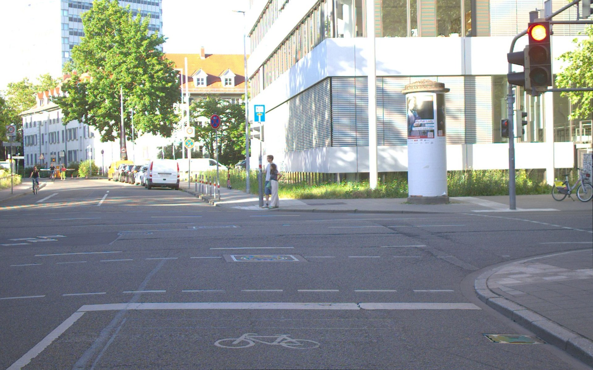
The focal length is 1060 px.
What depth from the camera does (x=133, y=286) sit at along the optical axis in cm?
1331

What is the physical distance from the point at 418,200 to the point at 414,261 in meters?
20.3

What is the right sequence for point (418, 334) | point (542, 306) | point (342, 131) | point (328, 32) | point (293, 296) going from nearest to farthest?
point (418, 334) → point (542, 306) → point (293, 296) → point (342, 131) → point (328, 32)

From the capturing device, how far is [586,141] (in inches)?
1907

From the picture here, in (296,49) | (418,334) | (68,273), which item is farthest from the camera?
(296,49)

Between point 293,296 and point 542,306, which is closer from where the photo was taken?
point 542,306

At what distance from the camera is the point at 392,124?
47306 millimetres

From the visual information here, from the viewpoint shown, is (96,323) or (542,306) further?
(542,306)

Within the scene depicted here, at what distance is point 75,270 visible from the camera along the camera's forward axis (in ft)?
50.7

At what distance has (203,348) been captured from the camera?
8.90 meters

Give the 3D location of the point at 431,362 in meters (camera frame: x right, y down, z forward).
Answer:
(1.09, 1.43, 8.40)

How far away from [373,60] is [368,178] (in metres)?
5.29

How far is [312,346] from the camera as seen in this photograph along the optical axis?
357 inches

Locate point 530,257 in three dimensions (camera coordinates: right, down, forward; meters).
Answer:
(3.80, 1.22, 17.06)

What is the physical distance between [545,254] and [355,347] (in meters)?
9.23

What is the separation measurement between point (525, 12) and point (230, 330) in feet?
133

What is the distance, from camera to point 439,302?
12.0 meters

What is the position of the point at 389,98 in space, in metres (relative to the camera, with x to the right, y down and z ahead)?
(4.22, -3.69, 47.25)

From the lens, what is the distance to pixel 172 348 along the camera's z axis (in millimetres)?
8818

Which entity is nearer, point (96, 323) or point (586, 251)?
point (96, 323)

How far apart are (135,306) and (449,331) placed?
3.43 m

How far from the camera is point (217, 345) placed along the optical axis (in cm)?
905

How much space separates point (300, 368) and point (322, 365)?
1.08 ft
